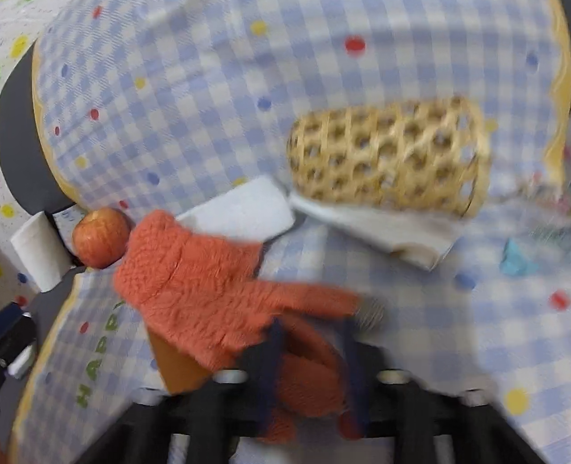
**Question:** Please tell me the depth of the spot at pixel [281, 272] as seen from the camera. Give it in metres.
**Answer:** ~0.183 m.

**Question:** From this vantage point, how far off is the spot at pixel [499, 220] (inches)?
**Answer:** ~6.7 in.

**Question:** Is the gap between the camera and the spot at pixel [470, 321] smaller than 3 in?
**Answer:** No.

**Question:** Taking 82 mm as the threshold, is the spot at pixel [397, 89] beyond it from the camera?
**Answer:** Yes.

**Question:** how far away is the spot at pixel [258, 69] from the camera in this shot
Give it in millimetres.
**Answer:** ~194 mm.

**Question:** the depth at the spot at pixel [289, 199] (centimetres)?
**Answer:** ~21.0 cm.

